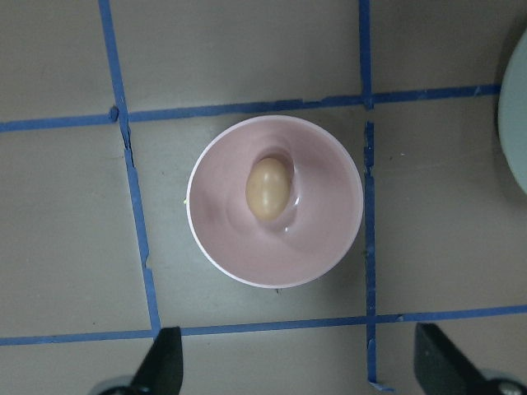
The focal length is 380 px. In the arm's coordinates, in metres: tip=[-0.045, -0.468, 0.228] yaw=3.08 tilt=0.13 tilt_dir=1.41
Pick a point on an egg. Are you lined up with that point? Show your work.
Egg: pixel (268, 188)
Spot straight below the gripper: (281, 210)
Offset right in the picture ≈ -0.013 m
Offset up in the picture ≈ 0.020 m
Picture right, in the arm's axes = (cos(yaw), sin(yaw)) = (cos(3.08), sin(3.08)) = (-0.998, 0.062)
Picture up, in the arm's axes = (-sin(yaw), cos(yaw)) = (-0.062, -0.998)
Move = offset right × picture right + offset up × picture up = -0.013 × (-0.998, 0.062) + 0.020 × (-0.062, -0.998) = (0.012, -0.021) m
Target = tip + move = (-0.045, -0.468) + (0.012, -0.021) = (-0.033, -0.489) m
Length of the move = √(0.012² + (-0.021)²) = 0.024 m
Lined up (within 0.02 m)? 0.024 ≥ 0.02, so no
